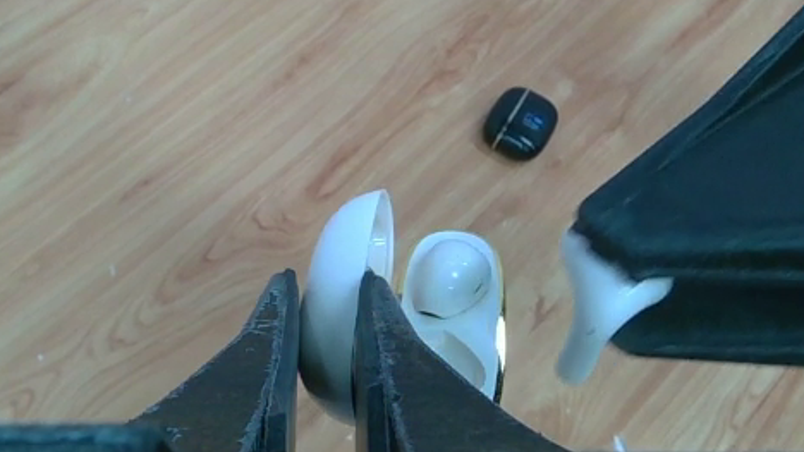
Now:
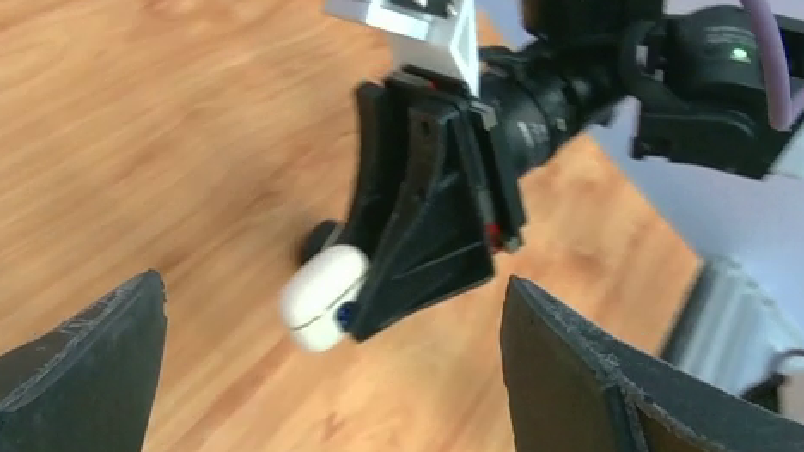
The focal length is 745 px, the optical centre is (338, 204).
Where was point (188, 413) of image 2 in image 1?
hidden
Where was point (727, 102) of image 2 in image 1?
moved
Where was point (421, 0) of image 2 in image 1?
out of view
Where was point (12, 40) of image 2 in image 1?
out of view
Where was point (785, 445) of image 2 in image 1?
on the gripper
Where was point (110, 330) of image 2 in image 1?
on the gripper
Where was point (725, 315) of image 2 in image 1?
out of view
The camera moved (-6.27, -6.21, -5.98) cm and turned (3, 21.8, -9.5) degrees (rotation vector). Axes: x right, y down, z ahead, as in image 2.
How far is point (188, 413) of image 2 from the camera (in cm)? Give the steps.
Same point in image 1: hidden, so can't triangulate
Depth by eye ≈ 48.8 cm
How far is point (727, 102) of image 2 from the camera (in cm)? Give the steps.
Same point in image 1: it moved, so can't triangulate
Depth by eye ≈ 35.1 cm
